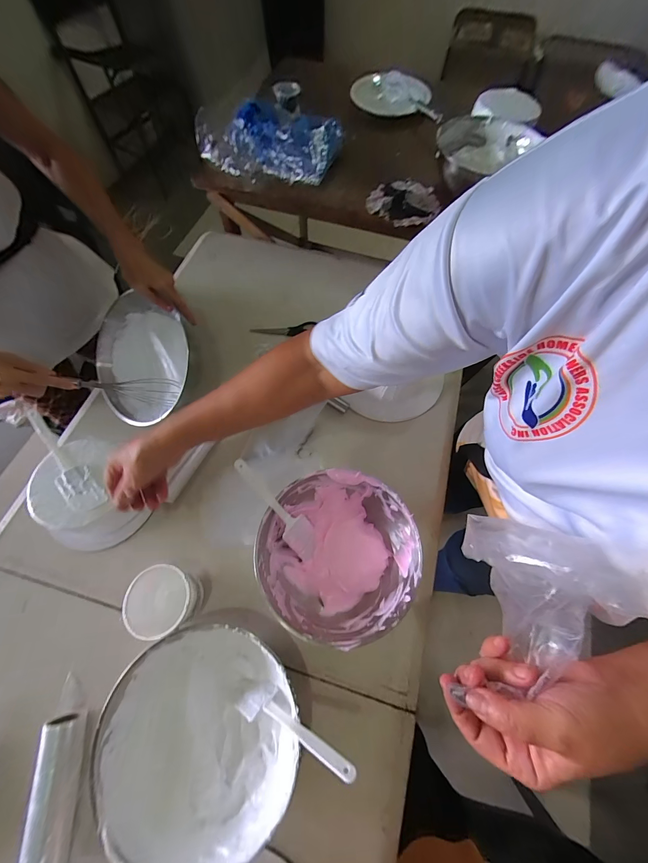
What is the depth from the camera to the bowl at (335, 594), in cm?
50.0
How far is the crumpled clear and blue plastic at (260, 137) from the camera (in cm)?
72.8
